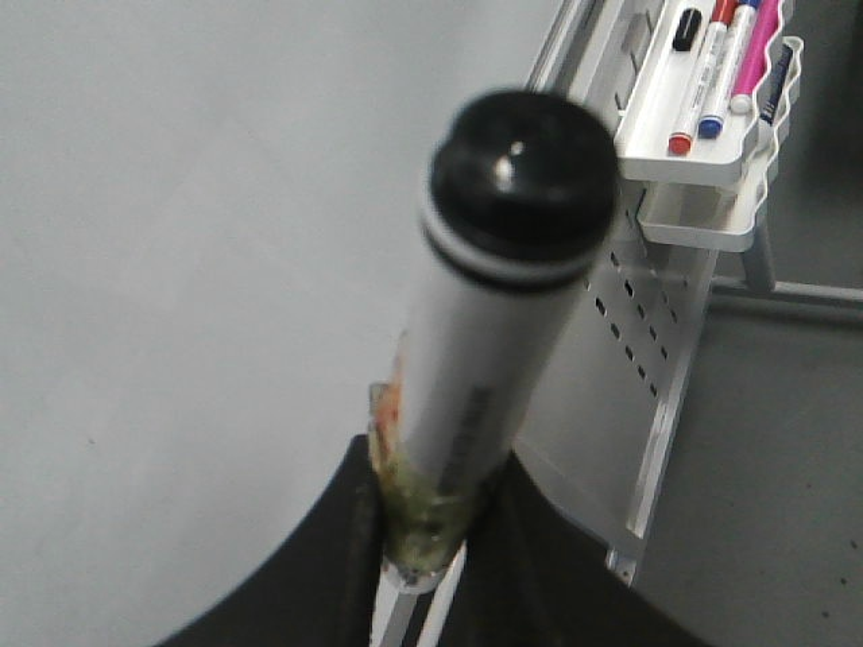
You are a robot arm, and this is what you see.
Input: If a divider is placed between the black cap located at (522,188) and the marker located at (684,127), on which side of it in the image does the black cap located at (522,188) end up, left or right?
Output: left
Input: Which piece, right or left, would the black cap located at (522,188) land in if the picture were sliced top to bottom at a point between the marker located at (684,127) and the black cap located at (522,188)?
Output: left
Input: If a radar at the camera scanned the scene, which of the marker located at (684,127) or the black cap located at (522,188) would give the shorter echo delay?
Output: the black cap
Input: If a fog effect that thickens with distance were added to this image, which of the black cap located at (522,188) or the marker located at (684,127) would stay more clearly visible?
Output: the black cap
